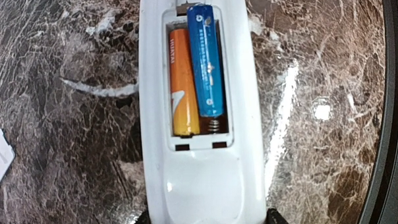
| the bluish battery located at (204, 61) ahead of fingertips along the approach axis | 0.8 inches |
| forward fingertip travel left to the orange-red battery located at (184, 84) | 0.7 inches |
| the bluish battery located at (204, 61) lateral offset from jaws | left by 0.1 inches |
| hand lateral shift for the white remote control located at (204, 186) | left by 0.1 inches |
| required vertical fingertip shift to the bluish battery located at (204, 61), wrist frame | up by 2.6 inches |
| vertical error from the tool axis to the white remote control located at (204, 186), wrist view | up by 1.0 inches |
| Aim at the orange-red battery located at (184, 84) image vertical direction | up |
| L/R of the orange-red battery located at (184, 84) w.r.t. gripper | left |
